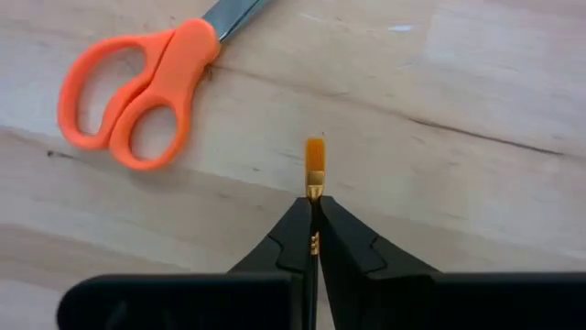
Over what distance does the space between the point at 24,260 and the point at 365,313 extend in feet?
0.55

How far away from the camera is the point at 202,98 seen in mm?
129

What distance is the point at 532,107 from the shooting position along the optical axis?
11.9cm

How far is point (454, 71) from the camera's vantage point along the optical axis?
0.12 metres

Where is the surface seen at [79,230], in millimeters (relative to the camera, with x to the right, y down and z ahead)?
(-101, 33, 140)

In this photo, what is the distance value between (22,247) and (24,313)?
34 millimetres

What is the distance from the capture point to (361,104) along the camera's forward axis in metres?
0.12

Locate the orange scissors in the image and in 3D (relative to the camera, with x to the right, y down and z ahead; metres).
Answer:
[137, 90], at (-0.065, -0.030, 0.126)

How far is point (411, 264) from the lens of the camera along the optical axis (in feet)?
0.20

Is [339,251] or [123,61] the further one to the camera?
[123,61]

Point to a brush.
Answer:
(314, 165)

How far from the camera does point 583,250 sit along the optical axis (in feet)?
0.40

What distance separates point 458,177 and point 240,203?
9.4cm

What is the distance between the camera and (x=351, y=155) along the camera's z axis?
0.13 metres

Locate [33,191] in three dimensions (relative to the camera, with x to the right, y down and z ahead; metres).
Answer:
(-0.123, 0.014, 0.140)

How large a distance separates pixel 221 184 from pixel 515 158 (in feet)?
0.41

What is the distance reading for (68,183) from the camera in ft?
0.45
